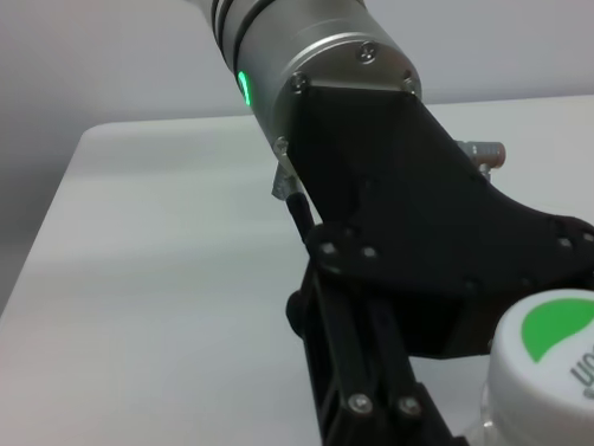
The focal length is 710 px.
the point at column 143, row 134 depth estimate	72.1cm
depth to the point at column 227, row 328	46.5cm
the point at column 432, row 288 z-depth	17.5cm
